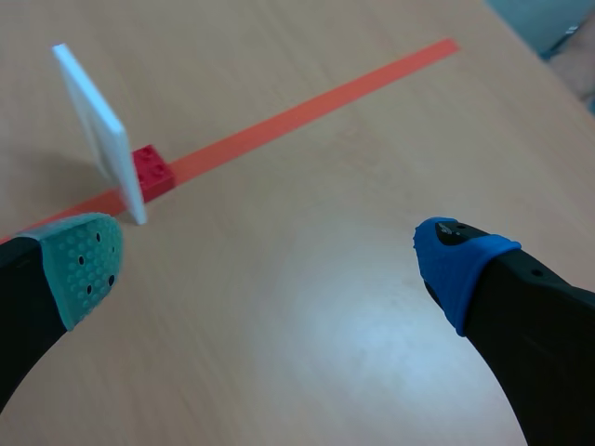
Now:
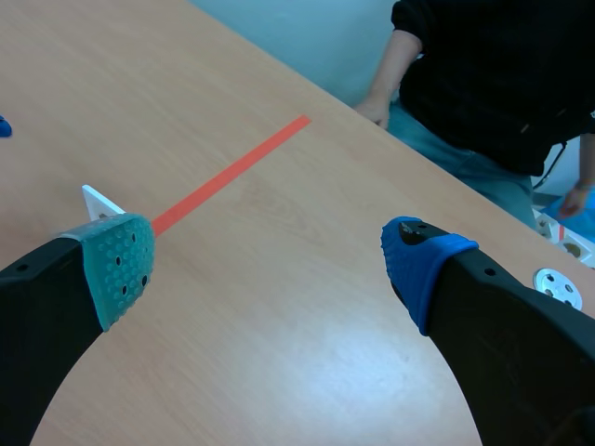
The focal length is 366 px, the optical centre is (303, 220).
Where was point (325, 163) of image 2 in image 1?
[466, 117]
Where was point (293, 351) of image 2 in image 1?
[348, 399]
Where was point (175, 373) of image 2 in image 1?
[174, 386]
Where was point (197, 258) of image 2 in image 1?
[247, 221]
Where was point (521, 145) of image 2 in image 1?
out of view
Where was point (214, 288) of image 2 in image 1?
[259, 272]
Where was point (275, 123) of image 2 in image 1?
[407, 41]
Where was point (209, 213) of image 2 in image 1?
[281, 156]
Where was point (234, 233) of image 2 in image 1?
[309, 195]
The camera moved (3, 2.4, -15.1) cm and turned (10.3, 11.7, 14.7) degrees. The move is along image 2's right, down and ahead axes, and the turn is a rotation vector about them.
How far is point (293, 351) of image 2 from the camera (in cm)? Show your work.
Match in image 1: (348, 399)
Lens distortion: small
With the camera's turn undone = (348, 399) rotated by (-10.3, -11.7, -14.7) degrees = (331, 475)
Parallax in y = 475 - 351 = 124 px
Pixels from centre = 475 - 220 = 255 px
Depth = (focal length × move down - pixels from centre × move ahead) / parallax = (366 × 2.4 - 255 × (-15.1)) / 124 = (878.4 - (-3850.5)) / 124 = 4728.9 / 124 = 38.1 cm
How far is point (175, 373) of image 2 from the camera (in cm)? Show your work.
Match in image 1: (174, 386)
Lens distortion: small
With the camera's turn undone = (174, 386) rotated by (-10.3, -11.7, -14.7) degrees = (129, 540)
Parallax in y = 540 - 373 = 167 px
Pixels from centre = 540 - 220 = 320 px
Depth = (focal length × move down - pixels from centre × move ahead) / parallax = (366 × 2.4 - 320 × (-15.1)) / 167 = (878.4 - (-4832)) / 167 = 5710.4 / 167 = 34.2 cm
